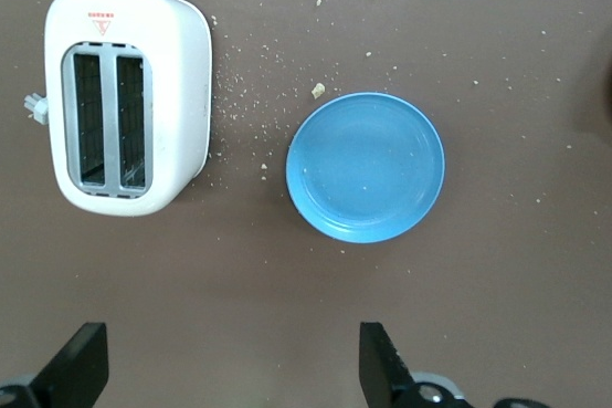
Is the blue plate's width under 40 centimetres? yes
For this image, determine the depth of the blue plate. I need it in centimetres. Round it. 56
